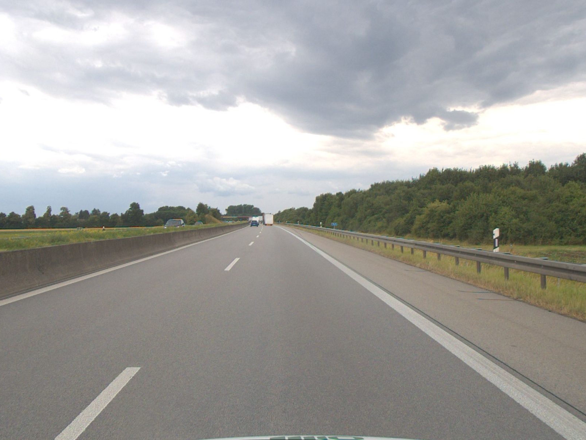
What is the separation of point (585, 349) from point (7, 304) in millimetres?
9549

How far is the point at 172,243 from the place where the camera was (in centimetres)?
3210

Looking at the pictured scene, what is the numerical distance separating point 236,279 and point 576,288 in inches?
319

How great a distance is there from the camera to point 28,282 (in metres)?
13.1

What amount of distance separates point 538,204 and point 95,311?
71.4 m

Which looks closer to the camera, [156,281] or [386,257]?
[156,281]

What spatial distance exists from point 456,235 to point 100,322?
7518cm

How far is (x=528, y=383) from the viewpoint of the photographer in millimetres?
5709

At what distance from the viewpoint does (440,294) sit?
493 inches

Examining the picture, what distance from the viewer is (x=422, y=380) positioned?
5.79 meters

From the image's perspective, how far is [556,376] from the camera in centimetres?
592

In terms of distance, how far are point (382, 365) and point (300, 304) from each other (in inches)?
185

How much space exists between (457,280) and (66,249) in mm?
10428

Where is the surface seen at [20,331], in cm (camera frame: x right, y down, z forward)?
(-384, 150, 830)

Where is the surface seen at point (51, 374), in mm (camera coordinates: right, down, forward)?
(-2431, 1481, 5939)

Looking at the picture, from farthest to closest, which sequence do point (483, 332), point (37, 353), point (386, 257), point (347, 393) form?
point (386, 257) > point (483, 332) > point (37, 353) > point (347, 393)

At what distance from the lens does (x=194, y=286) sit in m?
13.8

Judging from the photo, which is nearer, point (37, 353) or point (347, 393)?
point (347, 393)

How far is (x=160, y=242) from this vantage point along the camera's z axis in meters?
28.8

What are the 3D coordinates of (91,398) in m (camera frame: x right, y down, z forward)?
(-1.77, 1.49, 5.17)

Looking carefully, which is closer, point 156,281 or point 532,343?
point 532,343

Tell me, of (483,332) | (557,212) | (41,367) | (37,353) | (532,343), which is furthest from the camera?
(557,212)

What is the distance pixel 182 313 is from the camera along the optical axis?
9.85 metres
